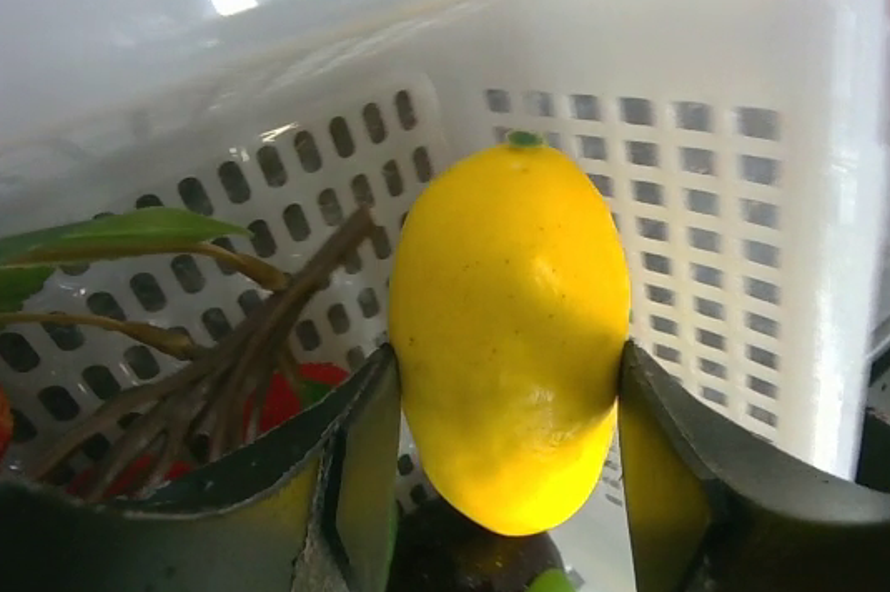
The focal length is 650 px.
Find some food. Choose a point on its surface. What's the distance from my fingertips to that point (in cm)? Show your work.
Where the fingertips would meet: at (511, 365), depth ~ 14.9 cm
Food: at (511, 296), depth ~ 12.6 cm
Ahead = object depth - fingertip depth = 12.6 - 14.9 = -2.3 cm
Right of the fingertips ~ 0.0 cm
Down from the fingertips ~ -1.6 cm
Distance = sqrt(ahead**2 + right**2 + down**2) = sqrt((-2.3)**2 + 0.0**2 + (-1.6)**2) = 2.8 cm
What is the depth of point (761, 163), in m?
0.132
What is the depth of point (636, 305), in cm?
18.1
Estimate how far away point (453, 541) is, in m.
0.195
